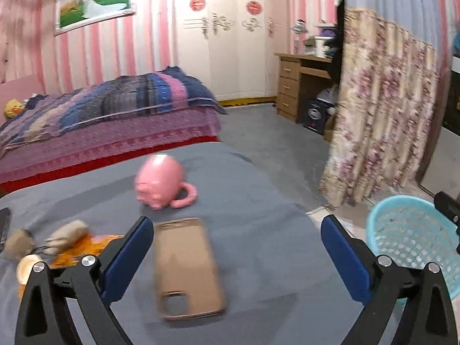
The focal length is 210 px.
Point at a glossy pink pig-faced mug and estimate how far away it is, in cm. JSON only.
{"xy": [161, 185], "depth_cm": 30.9}
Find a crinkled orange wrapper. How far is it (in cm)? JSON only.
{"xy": [80, 247], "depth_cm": 22.2}
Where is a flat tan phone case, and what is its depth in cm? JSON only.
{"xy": [188, 267], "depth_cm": 22.9}
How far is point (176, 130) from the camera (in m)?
1.175
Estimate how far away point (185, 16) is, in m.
1.966
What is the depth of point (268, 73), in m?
2.699
